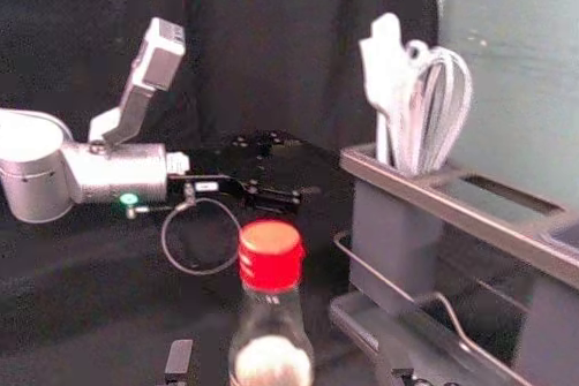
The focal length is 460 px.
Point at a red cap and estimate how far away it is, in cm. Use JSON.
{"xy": [270, 247], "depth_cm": 21.1}
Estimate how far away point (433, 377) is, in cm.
34.2
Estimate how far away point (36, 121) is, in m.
0.41
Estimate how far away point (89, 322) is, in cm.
41.7
